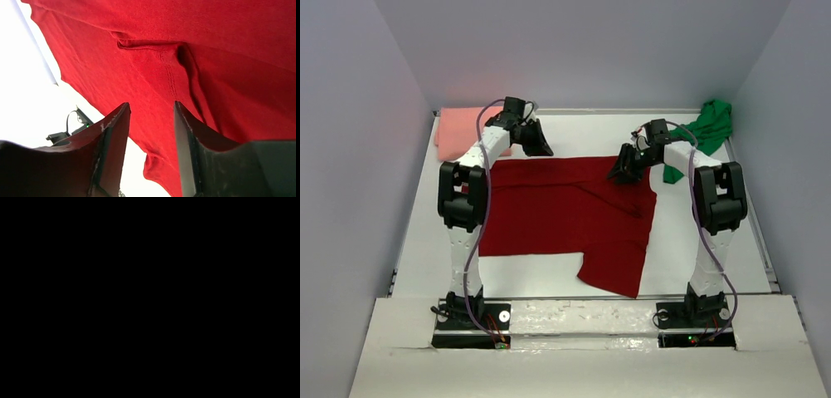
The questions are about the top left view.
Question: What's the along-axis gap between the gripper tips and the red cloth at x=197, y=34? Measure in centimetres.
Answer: 3.9 cm in the pointing direction.

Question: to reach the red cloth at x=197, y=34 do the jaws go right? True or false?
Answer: true

